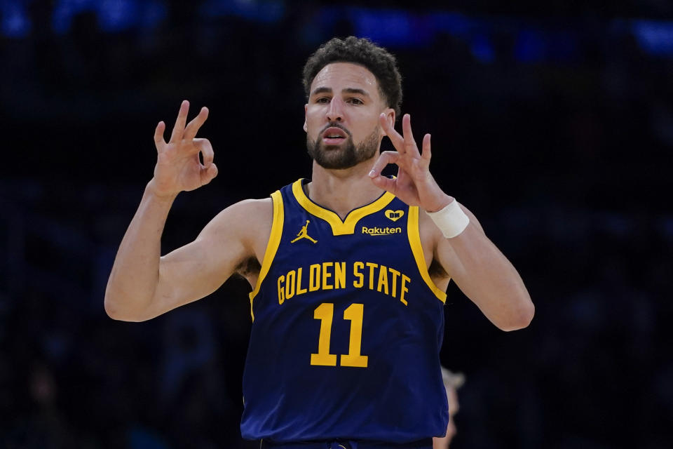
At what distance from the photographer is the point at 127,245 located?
23.7 ft

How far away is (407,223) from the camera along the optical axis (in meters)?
7.99

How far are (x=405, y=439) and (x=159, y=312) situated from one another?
1.14 meters

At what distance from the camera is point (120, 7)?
20937 mm

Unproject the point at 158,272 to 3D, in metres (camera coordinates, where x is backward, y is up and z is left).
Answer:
(-7.46, -0.19, 0.69)

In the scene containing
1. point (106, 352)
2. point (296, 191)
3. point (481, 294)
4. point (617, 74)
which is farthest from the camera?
point (617, 74)

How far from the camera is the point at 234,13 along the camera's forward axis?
20.8 metres

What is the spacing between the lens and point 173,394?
17.0 metres

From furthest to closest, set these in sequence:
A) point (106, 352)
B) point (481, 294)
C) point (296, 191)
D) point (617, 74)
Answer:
point (617, 74), point (106, 352), point (296, 191), point (481, 294)

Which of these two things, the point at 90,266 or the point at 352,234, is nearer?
the point at 352,234

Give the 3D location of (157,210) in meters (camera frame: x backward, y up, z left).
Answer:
(-7.23, 0.05, 0.68)

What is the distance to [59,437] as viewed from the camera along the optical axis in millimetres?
15297

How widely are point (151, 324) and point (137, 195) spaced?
70.4 inches

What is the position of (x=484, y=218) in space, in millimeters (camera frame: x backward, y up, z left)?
(-19422, 60, -1497)

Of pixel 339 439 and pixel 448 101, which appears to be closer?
pixel 339 439

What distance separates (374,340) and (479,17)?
1492 cm

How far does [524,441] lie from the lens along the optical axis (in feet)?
58.5

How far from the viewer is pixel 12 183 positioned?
1995 cm

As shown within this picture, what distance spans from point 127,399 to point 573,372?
4.28m

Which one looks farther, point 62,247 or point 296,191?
point 62,247

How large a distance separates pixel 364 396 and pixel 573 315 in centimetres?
1139

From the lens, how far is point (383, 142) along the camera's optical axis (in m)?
13.7

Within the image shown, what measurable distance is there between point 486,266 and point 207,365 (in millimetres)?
10411
